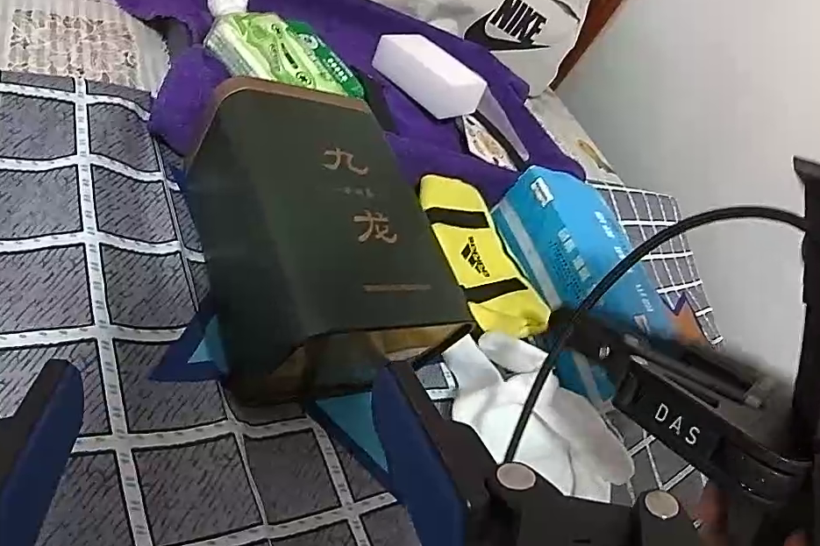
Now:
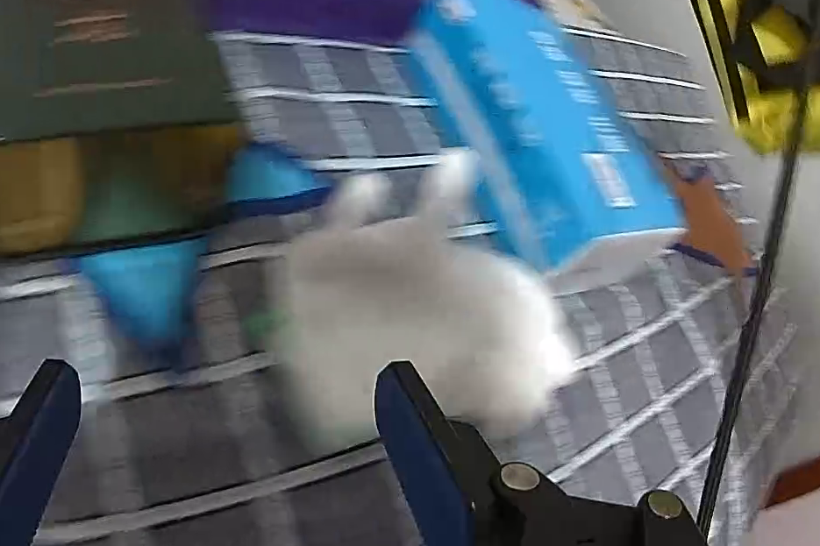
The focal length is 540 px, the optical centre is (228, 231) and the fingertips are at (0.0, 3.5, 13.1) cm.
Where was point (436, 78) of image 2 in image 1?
[523, 252]
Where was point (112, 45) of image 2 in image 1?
[385, 247]
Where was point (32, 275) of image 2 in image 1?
[273, 418]
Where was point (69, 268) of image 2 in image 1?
[299, 412]
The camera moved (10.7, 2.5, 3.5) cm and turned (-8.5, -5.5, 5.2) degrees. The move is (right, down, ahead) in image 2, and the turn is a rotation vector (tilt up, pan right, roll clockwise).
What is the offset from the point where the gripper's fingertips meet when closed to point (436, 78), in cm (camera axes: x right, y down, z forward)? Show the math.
In image 1: (523, 252)
Lens distortion: too large to triangulate
Depth by eye ~ 25.5 cm
Right of the camera ~ 10.7 cm
Down from the camera ~ -7.9 cm
From the fingertips = (right, down, depth) - fingertips = (10.7, -7.9, 25.5) - (0.0, 3.5, 13.1) = (10.7, -11.4, 12.4) cm
Between the fingers? no
